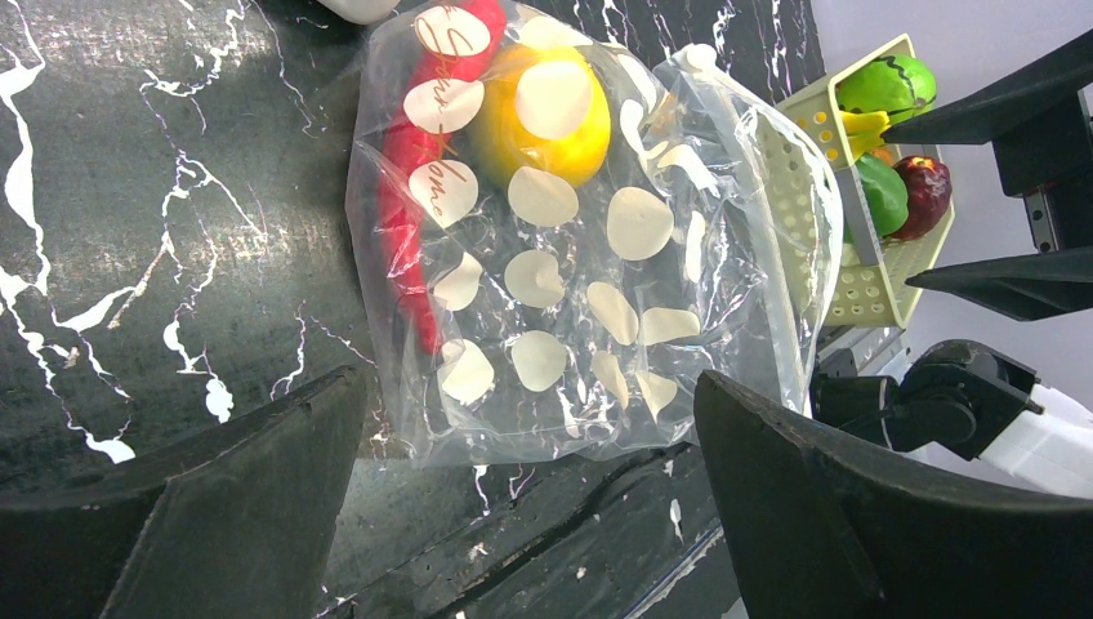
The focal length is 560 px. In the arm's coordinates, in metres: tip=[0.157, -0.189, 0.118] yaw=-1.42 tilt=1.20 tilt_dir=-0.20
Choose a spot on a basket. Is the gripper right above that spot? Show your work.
Basket: pixel (874, 302)
Spot straight below the gripper: (354, 393)
Error right in the image ≈ 0.397 m
Error up in the image ≈ 0.084 m
Image right, in the arm's axes = (cos(yaw), sin(yaw)) = (cos(-1.42), sin(-1.42)) = (0.150, -0.989)
Image up, in the arm's axes = (-sin(yaw), cos(yaw)) = (0.989, 0.150)
Move = error right × image right + error up × image up = 0.397 × (0.150, -0.989) + 0.084 × (0.989, 0.150) = (0.143, -0.380) m
Target = tip + move = (0.157, -0.189) + (0.143, -0.380) = (0.300, -0.569) m
Distance to move = √(0.143² + (-0.380)²) = 0.406 m
Lined up (within 0.02 m)? 0.406 ≥ 0.02, so no
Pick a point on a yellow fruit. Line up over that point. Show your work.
Yellow fruit: pixel (560, 103)
Spot straight below the gripper: (354, 393)
Error right in the image ≈ 0.032 m
Error up in the image ≈ 0.104 m
Image right, in the arm's axes = (cos(yaw), sin(yaw)) = (cos(-1.42), sin(-1.42)) = (0.150, -0.989)
Image up, in the arm's axes = (-sin(yaw), cos(yaw)) = (0.989, 0.150)
Move = error right × image right + error up × image up = 0.032 × (0.150, -0.989) + 0.104 × (0.989, 0.150) = (0.108, -0.016) m
Target = tip + move = (0.157, -0.189) + (0.108, -0.016) = (0.265, -0.205) m
Distance to move = √(0.108² + (-0.016)²) = 0.109 m
Lined up before the move (within 0.02 m)? 0.109 ≥ 0.02, so no
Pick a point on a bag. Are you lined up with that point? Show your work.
Bag: pixel (593, 206)
Spot straight below the gripper: (354, 393)
Error right in the image ≈ 0.060 m
Error up in the image ≈ 0.075 m
Image right, in the arm's axes = (cos(yaw), sin(yaw)) = (cos(-1.42), sin(-1.42)) = (0.150, -0.989)
Image up, in the arm's axes = (-sin(yaw), cos(yaw)) = (0.989, 0.150)
Move = error right × image right + error up × image up = 0.060 × (0.150, -0.989) + 0.075 × (0.989, 0.150) = (0.083, -0.048) m
Target = tip + move = (0.157, -0.189) + (0.083, -0.048) = (0.240, -0.237) m
Distance to move = √(0.083² + (-0.048)²) = 0.096 m
Lined up (within 0.02 m)? 0.096 ≥ 0.02, so no
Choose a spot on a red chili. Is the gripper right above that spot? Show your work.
Red chili: pixel (415, 147)
Spot straight below the gripper: (354, 393)
Error right in the image ≈ -0.006 m (measured in the arm's xy plane; from this camera angle, the point appears right of the landing spot)
Error up in the image ≈ 0.088 m
Image right, in the arm's axes = (cos(yaw), sin(yaw)) = (cos(-1.42), sin(-1.42)) = (0.150, -0.989)
Image up, in the arm's axes = (-sin(yaw), cos(yaw)) = (0.989, 0.150)
Move = error right × image right + error up × image up = -0.006 × (0.150, -0.989) + 0.088 × (0.989, 0.150) = (0.086, 0.019) m
Target = tip + move = (0.157, -0.189) + (0.086, 0.019) = (0.243, -0.170) m
Distance to move = √(0.086² + 0.019²) = 0.088 m
Lined up (within 0.02 m)? 0.088 ≥ 0.02, so no
